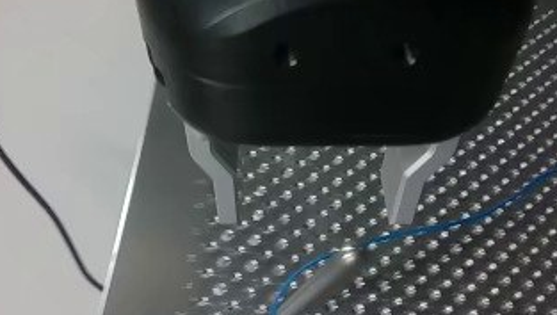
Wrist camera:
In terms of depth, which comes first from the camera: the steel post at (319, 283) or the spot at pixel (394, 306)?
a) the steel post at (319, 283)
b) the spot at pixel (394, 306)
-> a)
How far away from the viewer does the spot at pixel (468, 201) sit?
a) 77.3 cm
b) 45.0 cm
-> b)
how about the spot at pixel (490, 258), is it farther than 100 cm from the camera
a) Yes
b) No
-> b)
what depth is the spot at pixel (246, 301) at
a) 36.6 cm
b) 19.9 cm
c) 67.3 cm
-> a)
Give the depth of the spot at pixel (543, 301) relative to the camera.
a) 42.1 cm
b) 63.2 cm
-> a)
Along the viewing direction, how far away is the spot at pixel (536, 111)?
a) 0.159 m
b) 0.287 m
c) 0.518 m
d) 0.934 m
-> c)
